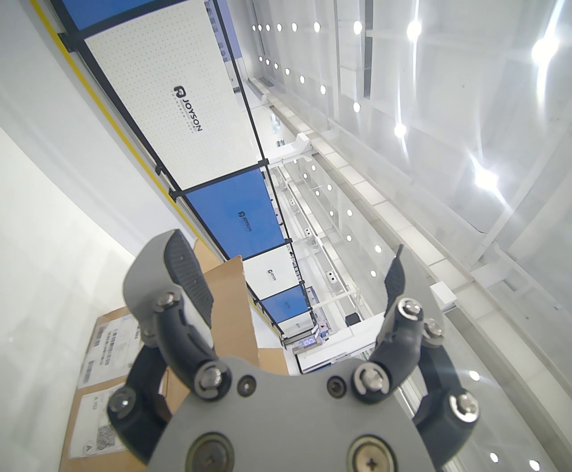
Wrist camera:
The estimated depth of the point at (199,215) from the camera is 2.72 meters.
The estimated depth of the point at (164,103) from the camera is 1.84 meters.
The depth at the point at (136,149) is 1.95 meters.
The distance from the camera to the point at (228,57) is 1.75 meters.
Given the point at (227,142) and the point at (100,323), the farther one from the lens is the point at (227,142).
The distance between the camera and the point at (219,122) comes out to 2.07 meters.
As the crow flies, the point at (228,57) to the point at (100,323) is 2.21 meters.
